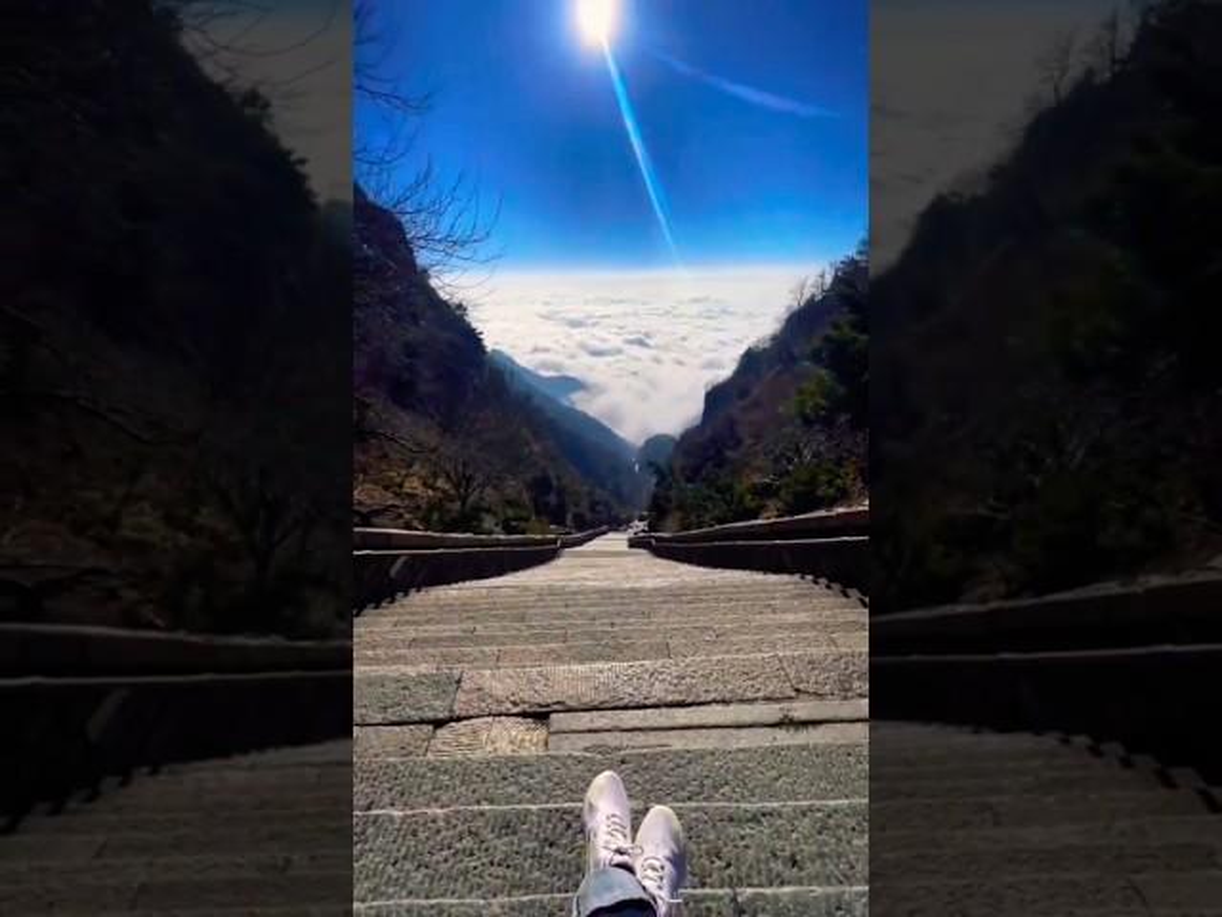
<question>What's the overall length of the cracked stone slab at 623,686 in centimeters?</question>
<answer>97 cm.</answer>
